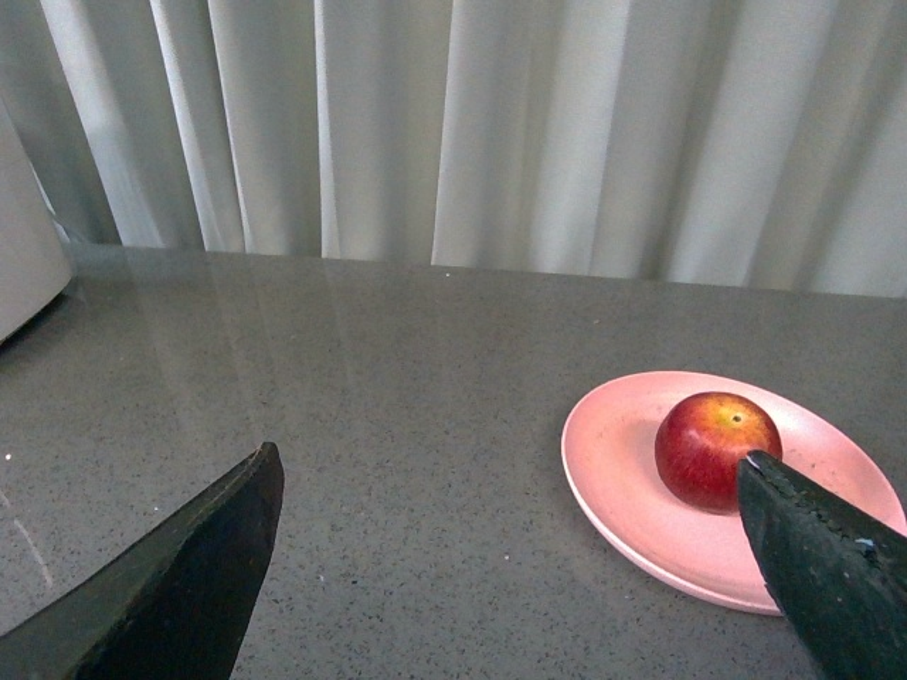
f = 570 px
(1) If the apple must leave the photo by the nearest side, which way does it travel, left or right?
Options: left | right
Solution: right
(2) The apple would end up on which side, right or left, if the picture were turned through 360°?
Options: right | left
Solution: right
